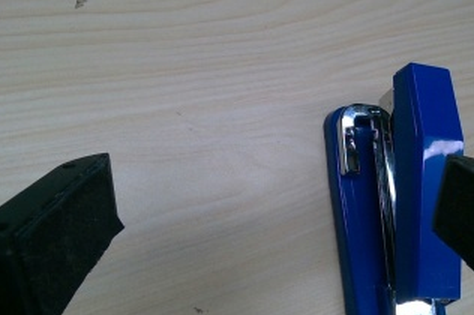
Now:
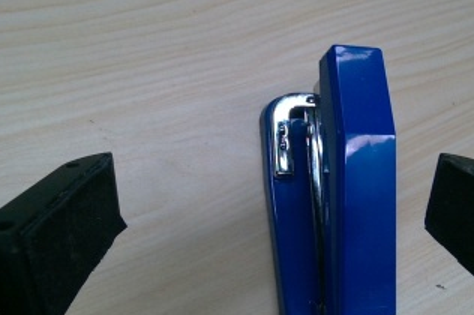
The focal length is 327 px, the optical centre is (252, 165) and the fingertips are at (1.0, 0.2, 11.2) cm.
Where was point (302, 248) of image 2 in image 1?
[367, 238]
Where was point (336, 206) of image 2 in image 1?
[412, 200]
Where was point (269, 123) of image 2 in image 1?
[335, 128]
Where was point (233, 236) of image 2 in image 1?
[303, 224]
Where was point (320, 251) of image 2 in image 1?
[387, 240]
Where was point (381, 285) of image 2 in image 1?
[449, 269]
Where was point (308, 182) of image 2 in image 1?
[375, 180]
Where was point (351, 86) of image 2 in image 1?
[427, 97]
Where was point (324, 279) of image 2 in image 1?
[394, 263]
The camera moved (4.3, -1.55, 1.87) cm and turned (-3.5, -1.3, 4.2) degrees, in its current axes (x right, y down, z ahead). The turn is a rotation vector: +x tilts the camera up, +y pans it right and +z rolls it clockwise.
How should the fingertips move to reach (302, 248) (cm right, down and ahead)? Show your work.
Match in image 1: (367, 238)
Lens distortion: small
Corrected for the turn = (367, 238) rotated by (3.5, 1.3, -4.2) degrees = (378, 209)
Shift in x = 378 - 302 = 76 px
Pixels from centre = 378 - 252 = 126 px
Depth = (focal length · move right - pixels from centre · move ahead) / shift = (327 · 4.3 - 126 · 1.87) / 76 = (1406.1 - 235.62) / 76 = 1170.48 / 76 = 15.4 cm
Right of the camera = (x - centre x) · depth / focal length = (302 - 252) · 15.4 / 327 = 2.4 cm
Down from the camera = (y - centre y) · depth / focal length = (248 - 165) · 15.4 / 327 = 3.9 cm
From the fingertips = (right, down, depth) - fingertips = (2.4, 3.9, 15.4) - (1.0, 0.2, 11.2) = (1.4, 3.7, 4.2) cm
If I closed now, would that point be between the fingertips? no
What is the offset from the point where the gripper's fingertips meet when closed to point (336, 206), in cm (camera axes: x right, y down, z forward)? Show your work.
Match in image 1: (412, 200)
Lens distortion: small
Corrected for the turn = (412, 200) rotated by (3.5, 1.3, -4.2) degrees = (422, 168)
Shift in x = 422 - 336 = 86 px
Pixels from centre = 422 - 252 = 170 px
Depth = (focal length · move right - pixels from centre · move ahead) / shift = (327 · 4.3 - 170 · 1.87) / 86 = (1406.1 - 317.9) / 86 = 1088.2 / 86 = 12.7 cm
Right of the camera = (x - centre x) · depth / focal length = (336 - 252) · 12.7 / 327 = 3.3 cm
Down from the camera = (y - centre y) · depth / focal length = (206 - 165) · 12.7 / 327 = 1.6 cm
From the fingertips = (right, down, depth) - fingertips = (3.3, 1.6, 12.7) - (1.0, 0.2, 11.2) = (2.3, 1.4, 1.5) cm
If I closed now, would that point be between the fingertips? no
